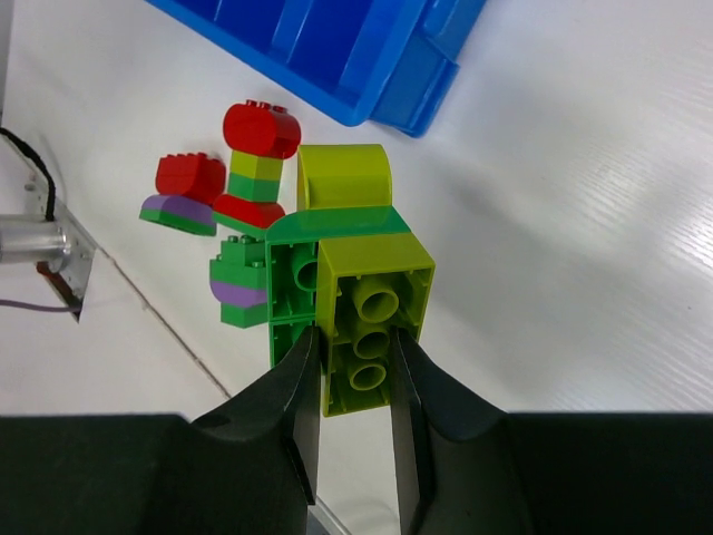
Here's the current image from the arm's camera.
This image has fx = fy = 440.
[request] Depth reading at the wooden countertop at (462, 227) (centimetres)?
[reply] no wooden countertop in this image
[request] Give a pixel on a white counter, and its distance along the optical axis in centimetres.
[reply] (579, 223), 26.2 cm
